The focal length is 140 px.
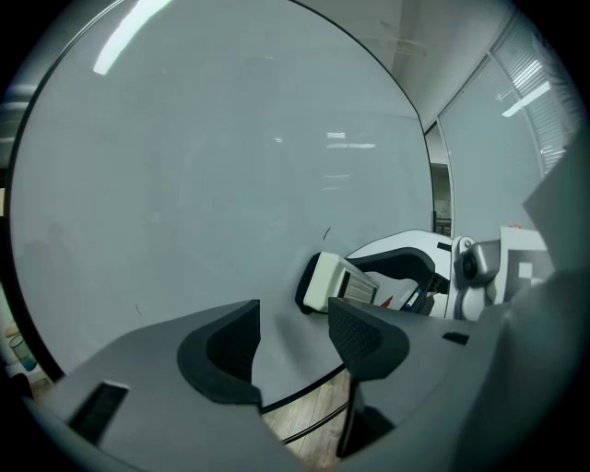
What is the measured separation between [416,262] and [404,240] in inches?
0.95

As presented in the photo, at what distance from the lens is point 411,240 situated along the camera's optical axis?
0.110 m

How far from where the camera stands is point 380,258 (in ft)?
0.408

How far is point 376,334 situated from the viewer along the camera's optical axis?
4.5cm

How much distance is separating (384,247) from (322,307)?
85 mm

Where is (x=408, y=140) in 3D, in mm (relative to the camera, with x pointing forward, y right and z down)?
(323, 367, -307)

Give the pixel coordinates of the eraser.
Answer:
(335, 281)

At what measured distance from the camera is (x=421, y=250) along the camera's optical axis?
0.321 ft

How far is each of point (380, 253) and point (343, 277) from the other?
0.048 m

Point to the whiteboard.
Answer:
(185,165)

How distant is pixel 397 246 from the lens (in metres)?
0.117

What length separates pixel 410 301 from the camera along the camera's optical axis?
336 millimetres

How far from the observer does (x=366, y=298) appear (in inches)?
5.83

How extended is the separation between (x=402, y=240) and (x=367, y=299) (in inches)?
3.23

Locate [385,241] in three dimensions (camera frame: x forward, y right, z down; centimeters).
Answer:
(12.9, 9.3, 0.7)

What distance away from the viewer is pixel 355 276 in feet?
0.429
